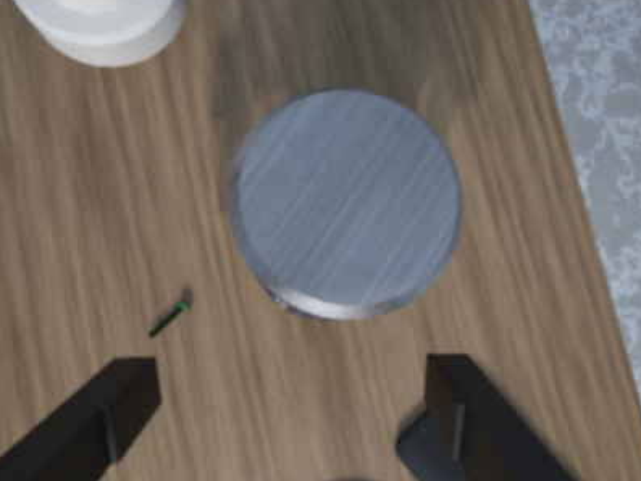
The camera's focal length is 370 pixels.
camera-to-spot at pixel column 640, row 128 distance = 98.8 cm
foreground pick, the can @ column 344, row 204 vs the bolt @ column 170, row 318 = the can
distant one of the spot at pixel column 12, row 431, the spot at pixel column 624, row 363 = the spot at pixel column 624, row 363
lens-to-spot at pixel column 159, row 304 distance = 20.6 cm
the spot at pixel column 494, row 196 z-depth = 24.0 cm
the spot at pixel column 115, row 215 depth value = 21.5 cm
lens-to-spot at pixel column 176, row 270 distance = 21.2 cm
